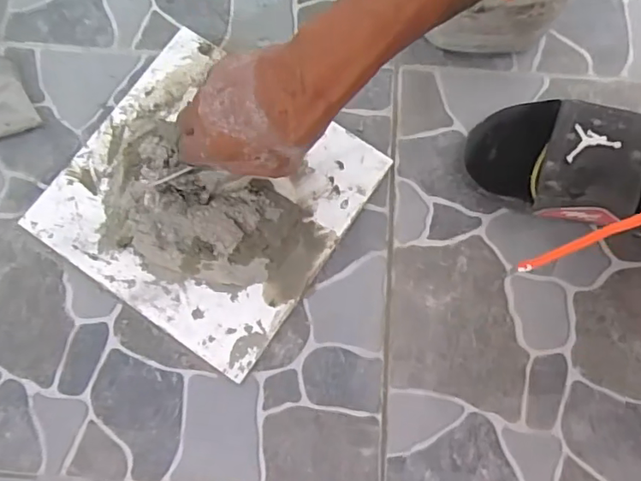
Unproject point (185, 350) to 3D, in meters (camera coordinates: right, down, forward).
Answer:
(-0.119, 0.097, 0.472)

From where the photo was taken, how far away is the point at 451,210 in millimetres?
501

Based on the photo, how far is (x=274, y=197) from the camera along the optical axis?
47.2 cm

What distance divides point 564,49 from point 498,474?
0.404 metres

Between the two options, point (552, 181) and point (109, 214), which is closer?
point (552, 181)

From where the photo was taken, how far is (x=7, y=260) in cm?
49.0

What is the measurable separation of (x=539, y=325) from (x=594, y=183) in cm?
13.1

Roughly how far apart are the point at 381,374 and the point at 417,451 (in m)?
0.069

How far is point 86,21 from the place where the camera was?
0.542 m

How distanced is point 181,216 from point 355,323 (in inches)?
7.01

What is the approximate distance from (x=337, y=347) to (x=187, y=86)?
287mm

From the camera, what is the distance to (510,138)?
0.481 m

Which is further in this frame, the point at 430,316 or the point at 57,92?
the point at 57,92

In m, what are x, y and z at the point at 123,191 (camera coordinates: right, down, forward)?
(-0.173, -0.043, 0.470)

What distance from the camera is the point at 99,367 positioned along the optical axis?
1.531ft

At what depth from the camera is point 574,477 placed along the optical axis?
44.2cm

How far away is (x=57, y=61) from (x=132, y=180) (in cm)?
16.9

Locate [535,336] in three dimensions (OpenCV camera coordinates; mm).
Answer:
(190, 85, 473)

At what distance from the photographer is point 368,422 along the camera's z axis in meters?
0.457

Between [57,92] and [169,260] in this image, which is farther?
[57,92]

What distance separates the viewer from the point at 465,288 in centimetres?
48.3
